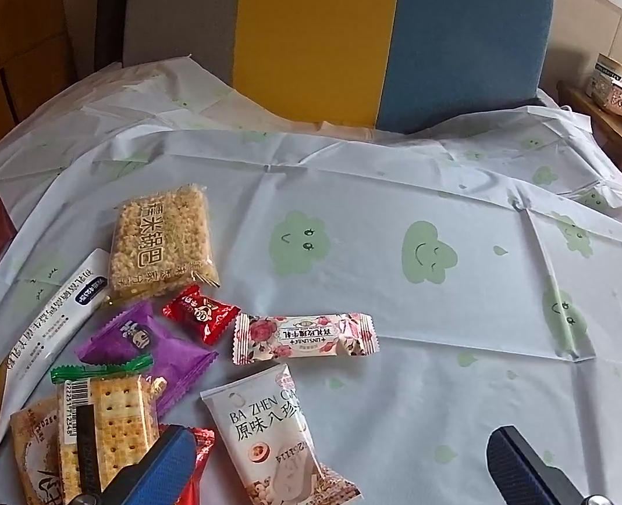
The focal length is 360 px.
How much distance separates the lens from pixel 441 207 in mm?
307

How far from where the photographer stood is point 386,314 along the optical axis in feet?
0.737

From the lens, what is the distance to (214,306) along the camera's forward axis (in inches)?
8.21

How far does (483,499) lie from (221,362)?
0.167m

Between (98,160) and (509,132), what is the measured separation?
0.741 meters

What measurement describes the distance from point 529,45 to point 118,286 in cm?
92.3

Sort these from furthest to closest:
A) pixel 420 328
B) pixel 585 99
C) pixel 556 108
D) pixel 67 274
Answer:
pixel 585 99
pixel 556 108
pixel 67 274
pixel 420 328

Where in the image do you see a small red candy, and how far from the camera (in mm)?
(200, 315), 203 mm

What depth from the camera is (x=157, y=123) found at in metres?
0.463

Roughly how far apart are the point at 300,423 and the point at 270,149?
11.02 inches

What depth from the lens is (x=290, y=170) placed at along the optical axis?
0.332 meters

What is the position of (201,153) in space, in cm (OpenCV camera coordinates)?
(-11.3, -10.6, 35.1)

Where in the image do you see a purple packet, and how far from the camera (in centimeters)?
[145,346], 17.0 centimeters

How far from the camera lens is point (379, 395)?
0.604ft

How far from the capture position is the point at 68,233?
27.1 cm

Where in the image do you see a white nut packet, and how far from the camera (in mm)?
[278,450], 149 mm

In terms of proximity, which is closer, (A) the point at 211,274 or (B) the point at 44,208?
(A) the point at 211,274

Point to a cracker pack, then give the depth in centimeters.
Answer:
[110, 428], 12.7 centimeters

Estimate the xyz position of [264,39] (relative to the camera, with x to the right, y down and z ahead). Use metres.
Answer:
(-0.121, -0.530, 0.765)

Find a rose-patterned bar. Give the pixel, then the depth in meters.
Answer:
(304,337), 0.195 meters

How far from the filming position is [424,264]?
257mm

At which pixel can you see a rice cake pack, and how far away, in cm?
(162,241), 23.6 cm
